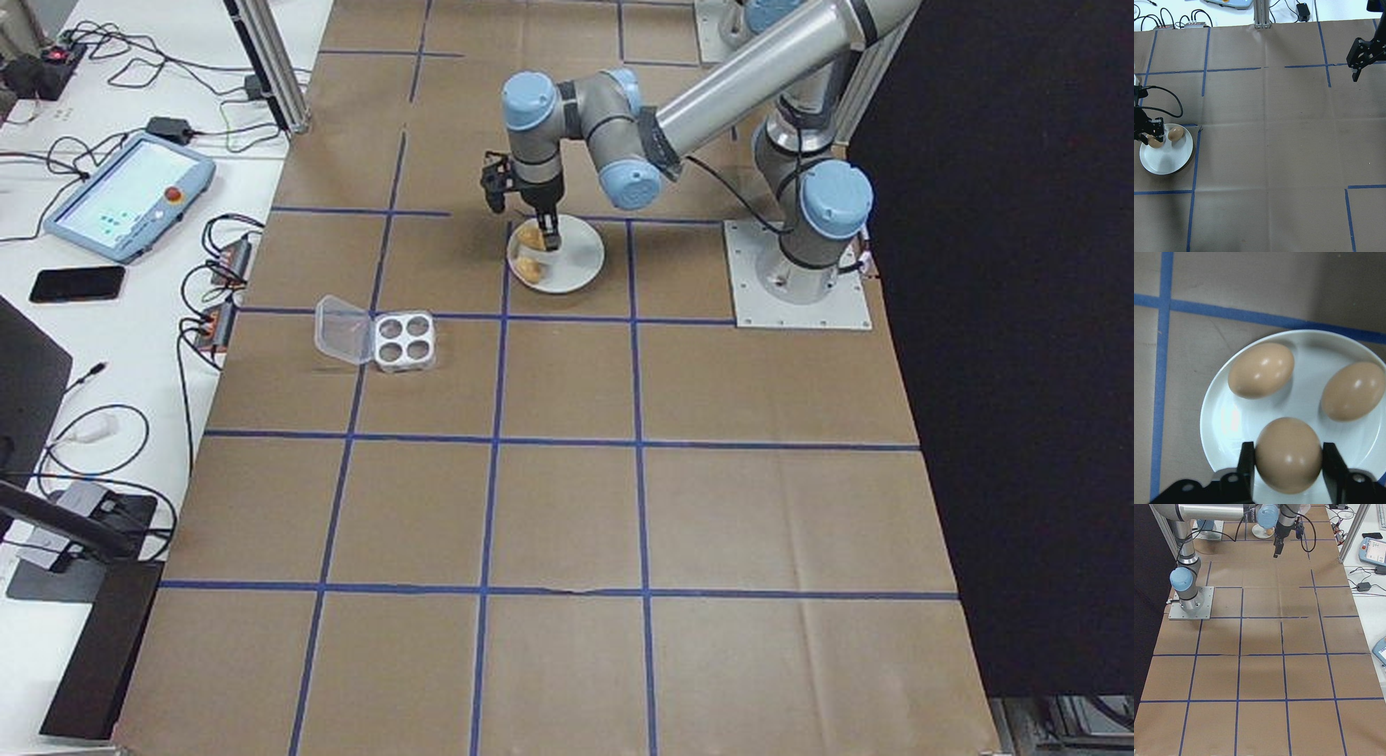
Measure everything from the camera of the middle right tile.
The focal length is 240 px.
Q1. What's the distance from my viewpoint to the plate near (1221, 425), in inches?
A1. Looks like 9.1 in.

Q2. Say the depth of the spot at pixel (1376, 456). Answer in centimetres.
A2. I'd say 23.1 cm.

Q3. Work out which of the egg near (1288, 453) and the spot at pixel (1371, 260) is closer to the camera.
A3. the egg near (1288, 453)

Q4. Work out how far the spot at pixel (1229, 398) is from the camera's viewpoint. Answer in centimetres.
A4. Roughly 22.5 cm.

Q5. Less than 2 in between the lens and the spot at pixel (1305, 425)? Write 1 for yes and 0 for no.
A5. 0

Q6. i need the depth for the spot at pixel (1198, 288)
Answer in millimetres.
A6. About 207 mm from the camera.

